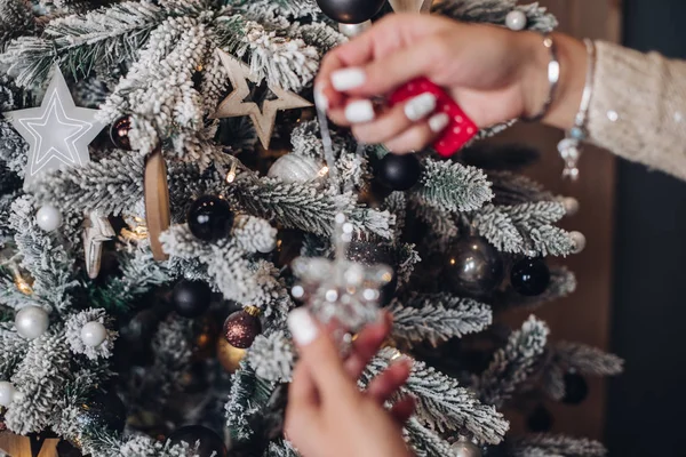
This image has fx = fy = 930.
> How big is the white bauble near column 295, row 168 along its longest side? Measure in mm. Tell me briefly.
About 41 millimetres.
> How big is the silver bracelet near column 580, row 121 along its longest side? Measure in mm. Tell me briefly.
About 97 millimetres.
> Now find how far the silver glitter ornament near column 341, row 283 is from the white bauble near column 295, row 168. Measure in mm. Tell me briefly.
116 millimetres or so.
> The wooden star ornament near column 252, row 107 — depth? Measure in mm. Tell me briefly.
Its depth is about 693 millimetres.
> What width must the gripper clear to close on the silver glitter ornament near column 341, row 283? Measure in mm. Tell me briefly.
roughly 57 millimetres
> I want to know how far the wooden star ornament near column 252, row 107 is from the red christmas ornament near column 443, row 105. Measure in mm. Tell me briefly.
Around 147 millimetres.
